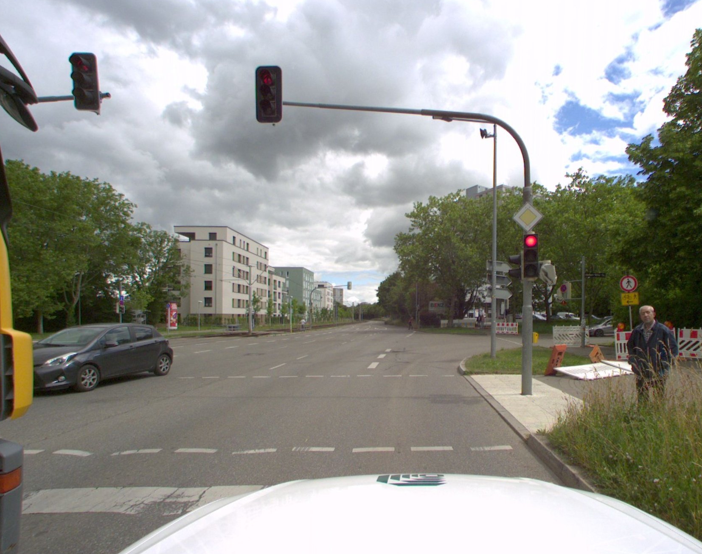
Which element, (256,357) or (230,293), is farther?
(230,293)

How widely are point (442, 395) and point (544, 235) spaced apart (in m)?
29.9

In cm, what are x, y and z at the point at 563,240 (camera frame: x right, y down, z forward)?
(1790, -300, 3286)

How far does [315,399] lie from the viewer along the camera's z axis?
309 inches

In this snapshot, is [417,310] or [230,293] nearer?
[417,310]

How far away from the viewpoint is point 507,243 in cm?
3842

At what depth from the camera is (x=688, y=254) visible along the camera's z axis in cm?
1288

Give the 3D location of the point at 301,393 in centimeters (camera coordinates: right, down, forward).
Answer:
(-97, 238, 844)

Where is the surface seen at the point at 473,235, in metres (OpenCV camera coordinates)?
(14.49, -4.69, 47.33)

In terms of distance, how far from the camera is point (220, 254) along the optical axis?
75.9 meters

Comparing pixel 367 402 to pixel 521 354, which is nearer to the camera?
pixel 367 402

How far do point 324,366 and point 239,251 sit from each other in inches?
2894

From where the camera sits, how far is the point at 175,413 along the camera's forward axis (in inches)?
282

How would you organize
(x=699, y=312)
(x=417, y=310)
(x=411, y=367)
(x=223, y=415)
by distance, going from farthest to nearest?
(x=417, y=310) > (x=699, y=312) > (x=411, y=367) > (x=223, y=415)

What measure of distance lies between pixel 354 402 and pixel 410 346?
45.3ft

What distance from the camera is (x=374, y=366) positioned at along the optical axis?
12679mm

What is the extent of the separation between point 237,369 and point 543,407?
9.54 meters

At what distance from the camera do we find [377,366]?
1268 cm

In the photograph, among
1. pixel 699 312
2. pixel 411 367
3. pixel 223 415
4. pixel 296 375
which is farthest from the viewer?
pixel 699 312

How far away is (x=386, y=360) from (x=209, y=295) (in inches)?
2602

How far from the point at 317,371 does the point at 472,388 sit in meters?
4.94

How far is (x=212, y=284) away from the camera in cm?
7550

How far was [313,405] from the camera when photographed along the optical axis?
734cm
